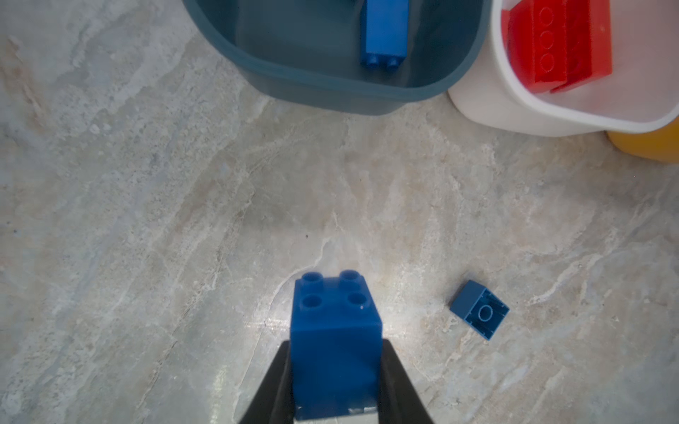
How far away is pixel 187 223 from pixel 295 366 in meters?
0.141

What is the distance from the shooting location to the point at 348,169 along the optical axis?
0.634 ft

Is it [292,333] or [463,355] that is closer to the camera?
[292,333]

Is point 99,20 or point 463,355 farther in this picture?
point 463,355

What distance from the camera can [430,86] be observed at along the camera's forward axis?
129 mm

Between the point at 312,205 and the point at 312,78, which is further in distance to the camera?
the point at 312,205

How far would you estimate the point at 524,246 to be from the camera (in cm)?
22.5

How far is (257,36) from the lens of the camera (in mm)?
172

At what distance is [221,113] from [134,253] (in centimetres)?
11.4

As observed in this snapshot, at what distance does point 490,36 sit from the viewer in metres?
0.135

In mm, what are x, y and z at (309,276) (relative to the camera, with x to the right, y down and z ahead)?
(-11, 26, 111)

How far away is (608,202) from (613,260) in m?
0.057

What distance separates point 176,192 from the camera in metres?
0.174

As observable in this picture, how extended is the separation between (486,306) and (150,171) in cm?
28.0

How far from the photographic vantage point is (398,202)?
0.202 metres

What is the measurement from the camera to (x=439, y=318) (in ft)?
0.708

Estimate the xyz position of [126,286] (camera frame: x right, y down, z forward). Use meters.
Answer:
(-0.151, 0.047, 0.173)

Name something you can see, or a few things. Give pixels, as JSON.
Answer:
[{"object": "blue tub", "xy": [331, 94]}]
